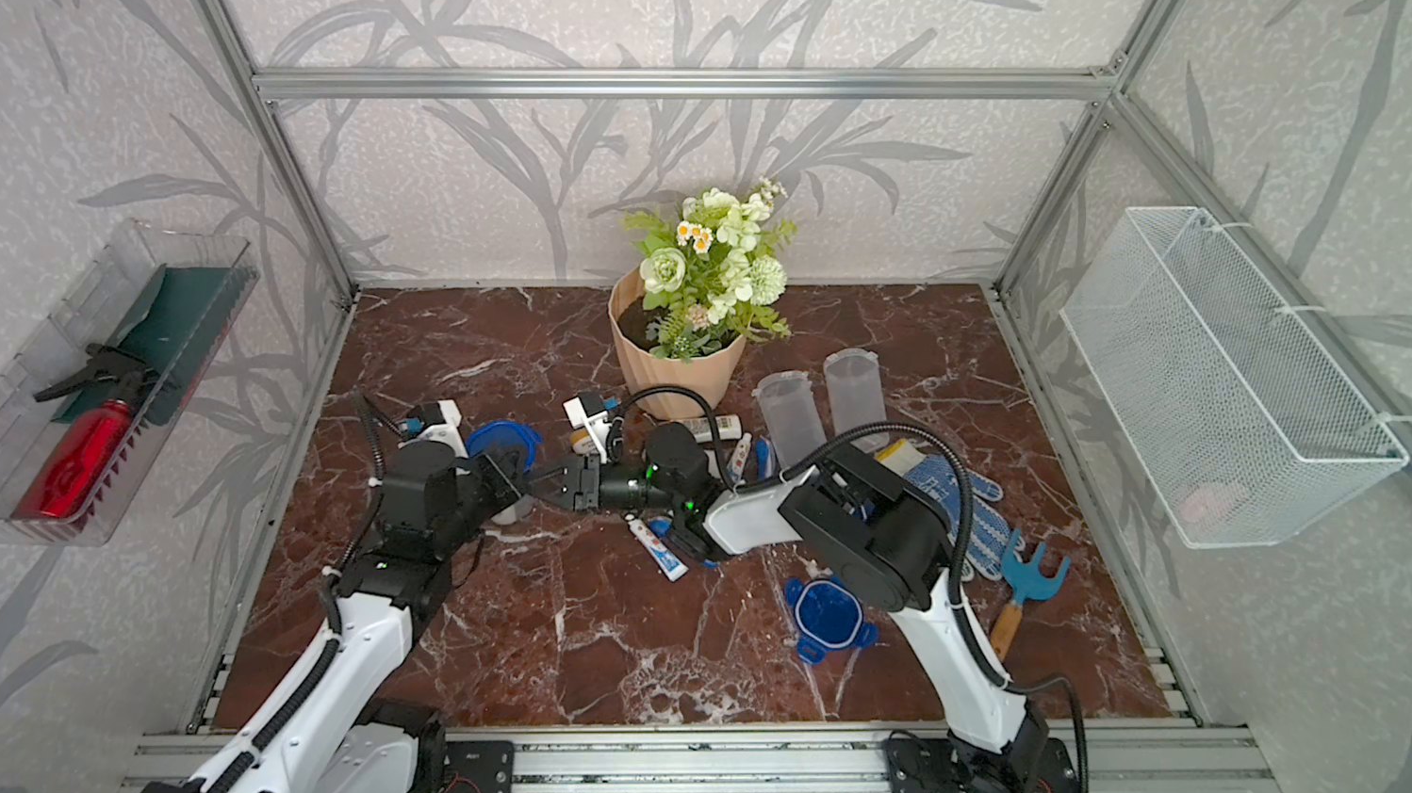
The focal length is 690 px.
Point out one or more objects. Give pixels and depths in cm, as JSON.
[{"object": "aluminium front rail", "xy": [544, 782], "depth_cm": 76.1}, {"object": "red spray bottle", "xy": [73, 477], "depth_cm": 59.0}, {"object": "green white artificial flowers", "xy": [710, 279], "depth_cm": 85.9}]
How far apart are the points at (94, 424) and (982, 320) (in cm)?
121.8
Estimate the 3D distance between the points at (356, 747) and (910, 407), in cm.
84.6
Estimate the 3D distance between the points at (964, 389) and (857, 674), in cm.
49.0
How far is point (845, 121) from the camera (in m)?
1.039
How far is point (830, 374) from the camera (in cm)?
107.5
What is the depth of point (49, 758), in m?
0.665
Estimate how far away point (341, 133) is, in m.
1.038
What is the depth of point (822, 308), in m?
1.206
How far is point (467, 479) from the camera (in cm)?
75.3
